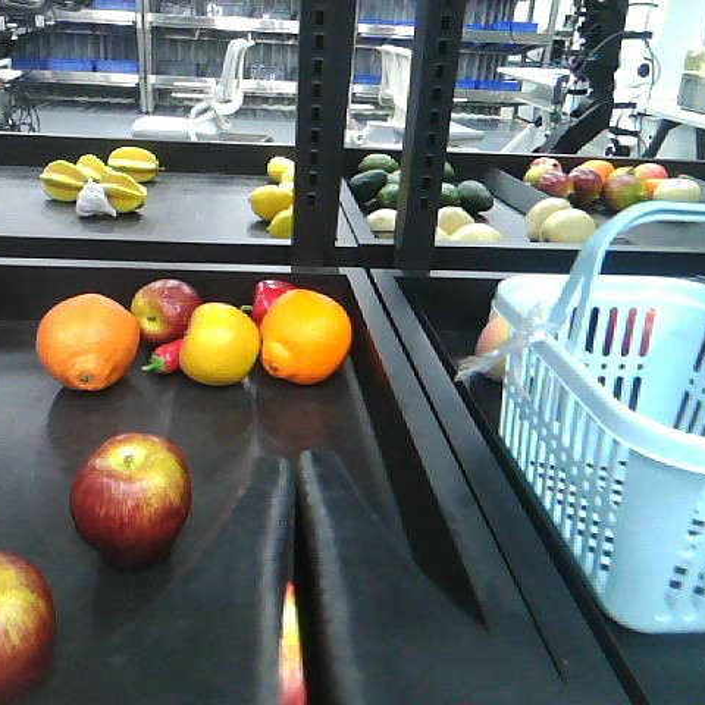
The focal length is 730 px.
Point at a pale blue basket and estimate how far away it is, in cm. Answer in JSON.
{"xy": [635, 501], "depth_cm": 42.4}
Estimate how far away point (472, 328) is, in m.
0.894
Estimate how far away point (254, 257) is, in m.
0.953
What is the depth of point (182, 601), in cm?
7.5
